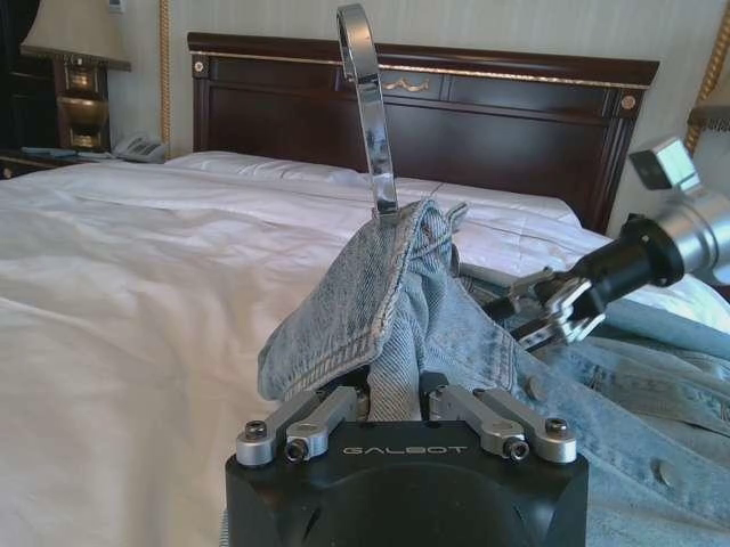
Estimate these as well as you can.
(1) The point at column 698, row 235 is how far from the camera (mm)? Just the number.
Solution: 379
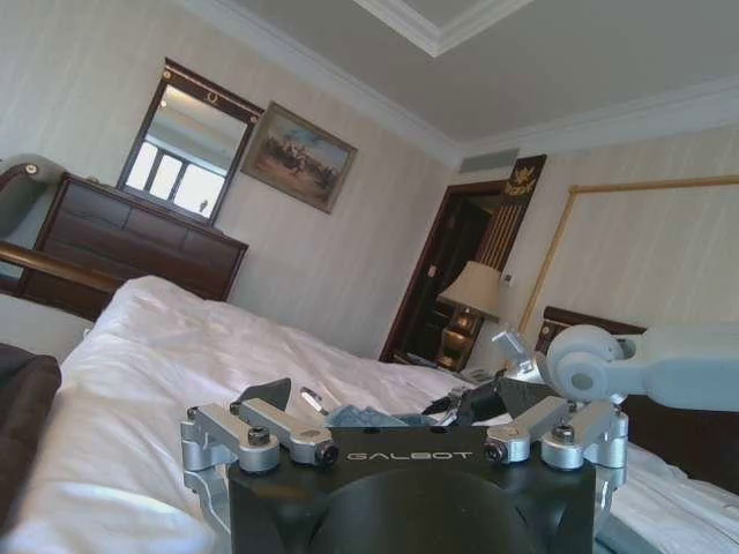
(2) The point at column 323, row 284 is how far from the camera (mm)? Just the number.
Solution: 3903
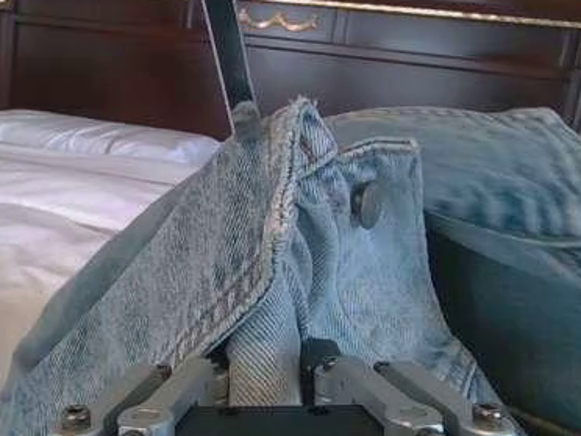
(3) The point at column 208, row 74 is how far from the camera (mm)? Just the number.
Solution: 1924
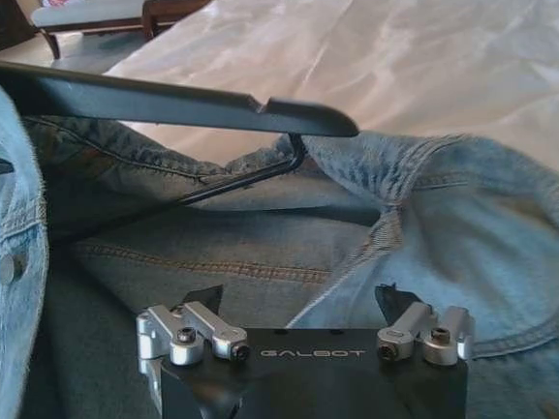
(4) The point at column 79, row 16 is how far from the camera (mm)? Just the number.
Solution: 3047
